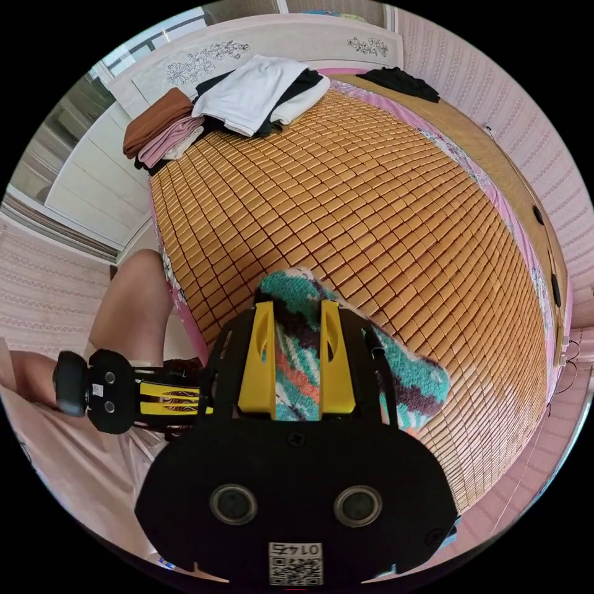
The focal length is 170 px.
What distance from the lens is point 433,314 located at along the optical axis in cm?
28.1

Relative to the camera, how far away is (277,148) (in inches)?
14.36

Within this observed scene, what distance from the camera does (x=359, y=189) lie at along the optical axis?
0.328m

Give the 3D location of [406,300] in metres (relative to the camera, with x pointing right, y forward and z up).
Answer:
(0.200, 0.289, 0.005)

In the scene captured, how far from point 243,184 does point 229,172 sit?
7.3 centimetres

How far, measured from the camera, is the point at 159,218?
36.1cm

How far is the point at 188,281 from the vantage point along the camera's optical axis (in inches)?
12.69

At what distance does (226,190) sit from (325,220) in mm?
253

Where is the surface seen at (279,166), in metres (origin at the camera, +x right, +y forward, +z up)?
(-0.048, 0.350, 0.333)

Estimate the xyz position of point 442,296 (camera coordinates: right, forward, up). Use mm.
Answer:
(292, 284, 13)

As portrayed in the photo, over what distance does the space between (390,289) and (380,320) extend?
61 millimetres

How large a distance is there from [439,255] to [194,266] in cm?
52.4

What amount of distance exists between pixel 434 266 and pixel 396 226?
0.118 meters

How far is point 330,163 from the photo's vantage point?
0.342 m

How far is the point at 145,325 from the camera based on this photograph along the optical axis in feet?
1.080

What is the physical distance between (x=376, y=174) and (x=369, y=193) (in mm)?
78

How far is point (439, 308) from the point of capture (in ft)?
0.922

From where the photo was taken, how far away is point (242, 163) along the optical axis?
0.358 metres
